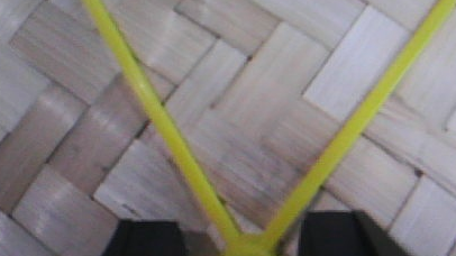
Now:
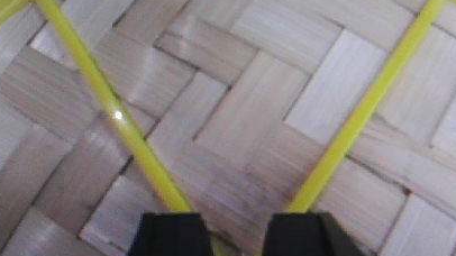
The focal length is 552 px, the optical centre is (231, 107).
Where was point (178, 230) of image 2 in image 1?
on the gripper
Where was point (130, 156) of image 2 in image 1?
moved
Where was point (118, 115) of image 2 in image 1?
moved
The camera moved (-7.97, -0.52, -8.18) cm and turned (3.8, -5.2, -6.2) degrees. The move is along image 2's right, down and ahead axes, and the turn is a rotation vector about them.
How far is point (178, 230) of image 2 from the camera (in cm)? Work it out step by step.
Same point in image 1: it moves with the camera, so can't triangulate
Depth by eye ~ 10.5 cm
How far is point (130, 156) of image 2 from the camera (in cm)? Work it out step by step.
Same point in image 1: it moved, so can't triangulate
Depth by eye ~ 15.1 cm
